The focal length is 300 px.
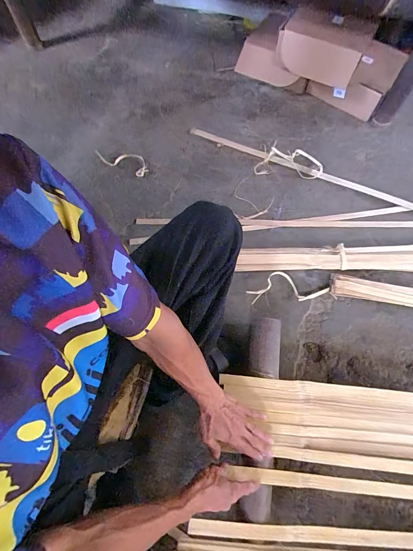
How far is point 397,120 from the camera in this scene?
0.997 m

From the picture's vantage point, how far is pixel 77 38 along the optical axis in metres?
1.062

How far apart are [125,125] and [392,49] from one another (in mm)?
908

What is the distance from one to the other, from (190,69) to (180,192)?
589 mm

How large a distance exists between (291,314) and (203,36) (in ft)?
3.607

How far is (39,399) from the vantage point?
0.240 meters

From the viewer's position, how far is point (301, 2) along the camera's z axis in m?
0.930

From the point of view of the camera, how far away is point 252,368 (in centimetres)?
62.6

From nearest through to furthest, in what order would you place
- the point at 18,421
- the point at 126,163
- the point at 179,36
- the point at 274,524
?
the point at 18,421, the point at 274,524, the point at 126,163, the point at 179,36

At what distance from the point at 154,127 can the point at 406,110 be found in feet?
2.813

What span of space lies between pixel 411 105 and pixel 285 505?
1200 mm

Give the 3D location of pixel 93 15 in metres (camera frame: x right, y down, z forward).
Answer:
(-0.405, -0.934, 1.062)

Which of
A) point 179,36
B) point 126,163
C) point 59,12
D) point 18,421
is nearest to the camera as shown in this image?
point 18,421

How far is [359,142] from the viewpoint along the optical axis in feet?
3.234

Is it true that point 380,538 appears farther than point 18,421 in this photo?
Yes

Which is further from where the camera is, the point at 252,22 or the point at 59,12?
the point at 252,22

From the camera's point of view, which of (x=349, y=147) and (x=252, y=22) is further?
(x=252, y=22)

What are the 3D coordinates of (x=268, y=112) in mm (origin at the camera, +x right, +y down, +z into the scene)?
(233, -614, 1115)

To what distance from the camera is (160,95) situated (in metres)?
1.117

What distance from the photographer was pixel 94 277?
25.8 centimetres

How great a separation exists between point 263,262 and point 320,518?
1.771ft

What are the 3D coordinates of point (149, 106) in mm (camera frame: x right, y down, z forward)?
(-210, -620, 1089)

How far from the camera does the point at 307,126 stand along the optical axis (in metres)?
1.035
